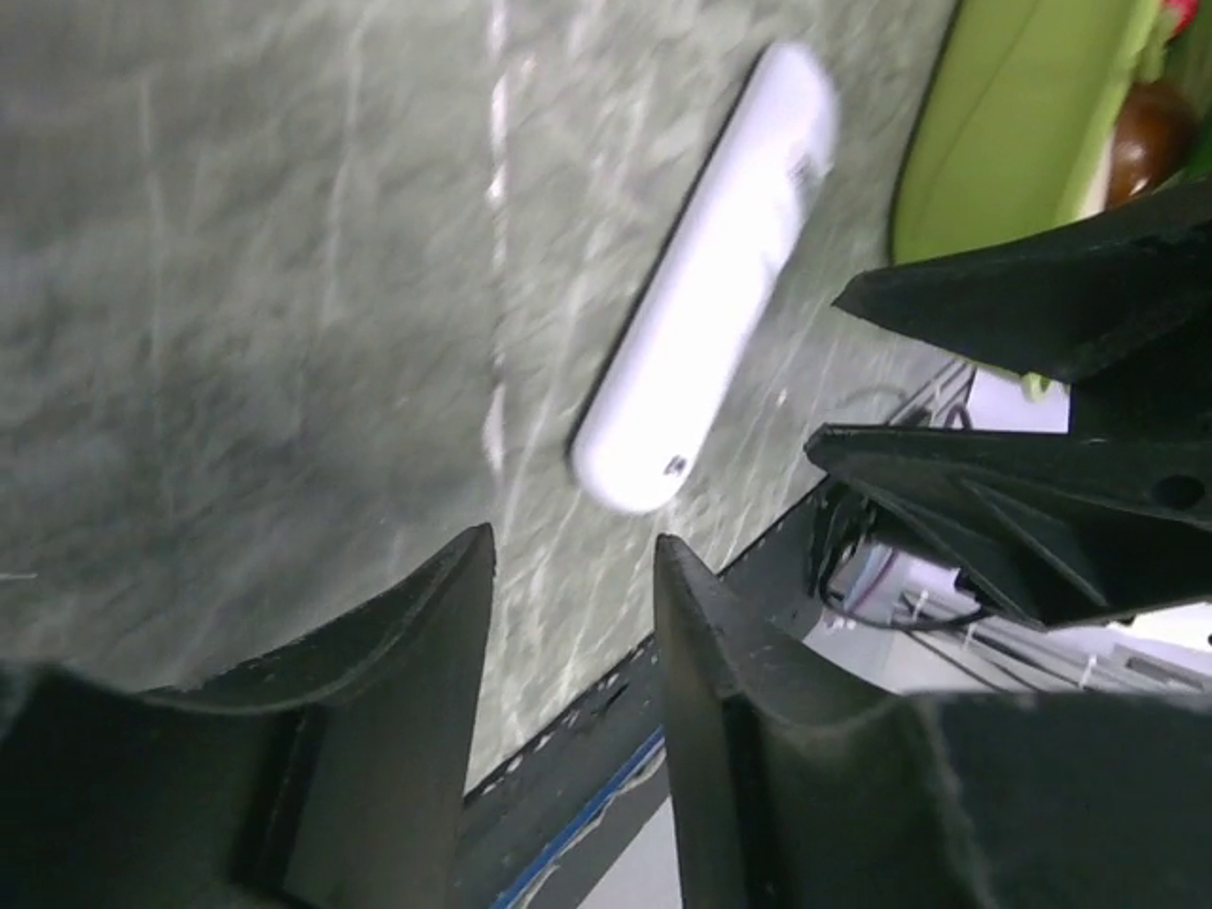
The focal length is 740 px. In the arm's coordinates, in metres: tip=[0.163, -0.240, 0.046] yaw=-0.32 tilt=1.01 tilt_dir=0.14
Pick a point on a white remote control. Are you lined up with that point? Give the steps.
White remote control: pixel (663, 389)
Where the gripper would land if lowered straight down: (444, 491)
Offset right in the image ≈ 0.062 m
Offset up in the image ≈ 0.009 m
Image right, in the arm's axes = (cos(yaw), sin(yaw)) = (cos(-0.32), sin(-0.32)) = (0.949, -0.315)
Image up, in the arm's axes = (-sin(yaw), cos(yaw)) = (0.315, 0.949)
Move = offset right · image right + offset up · image up = 0.062 · (0.949, -0.315) + 0.009 · (0.315, 0.949) = (0.062, -0.011) m
Target = tip + move = (0.163, -0.240) + (0.062, -0.011) = (0.225, -0.251) m
Length of the move = √(0.062² + (-0.011)²) = 0.063 m
Lined up (within 0.02 m)? 0.063 ≥ 0.02, so no
